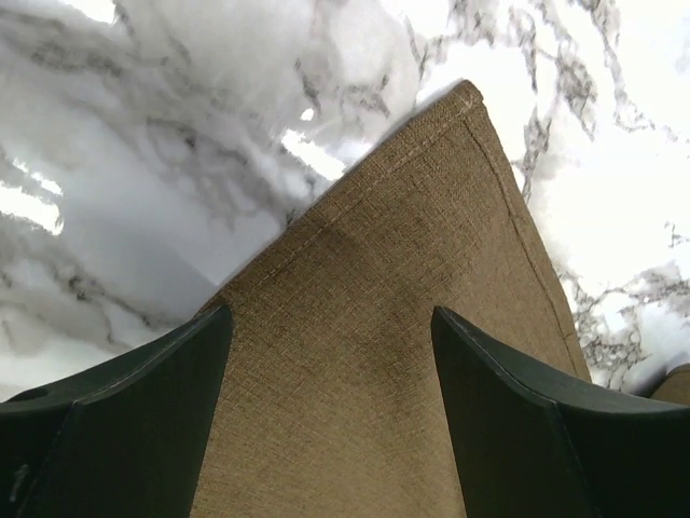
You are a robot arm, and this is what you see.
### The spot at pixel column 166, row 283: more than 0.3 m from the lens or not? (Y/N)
N

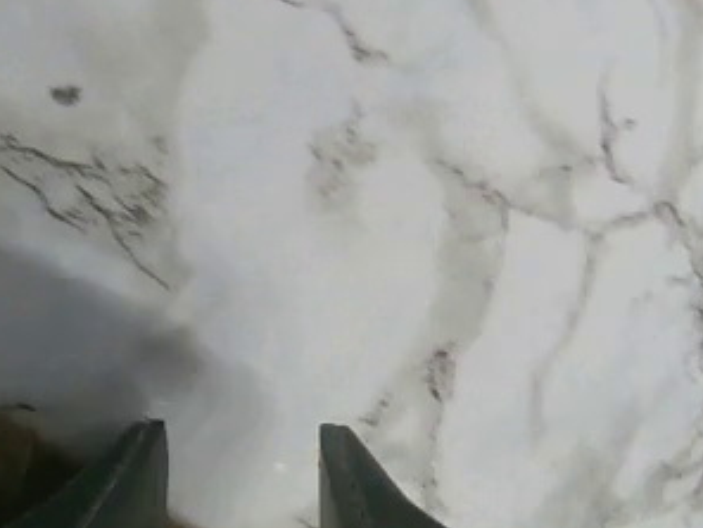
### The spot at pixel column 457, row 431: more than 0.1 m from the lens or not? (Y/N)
Y

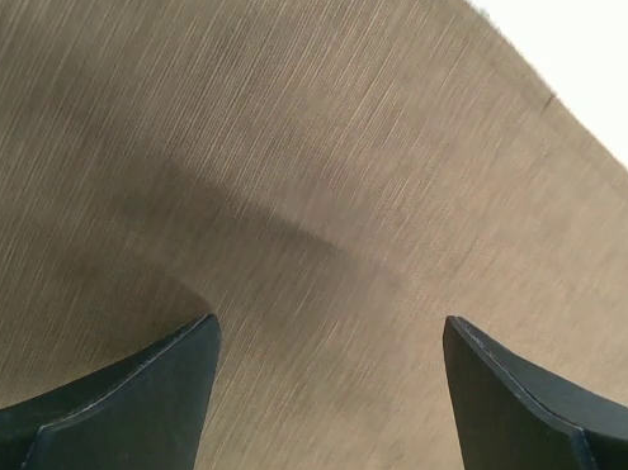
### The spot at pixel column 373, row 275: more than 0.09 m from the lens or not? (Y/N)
Y

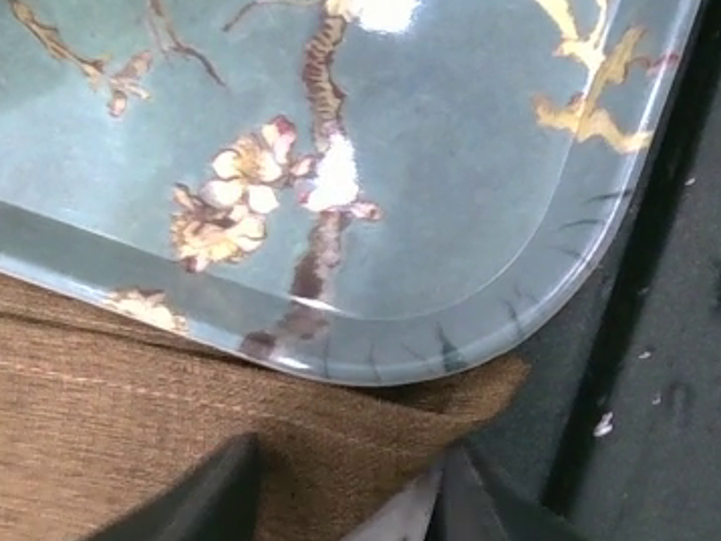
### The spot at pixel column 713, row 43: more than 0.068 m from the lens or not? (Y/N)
Y

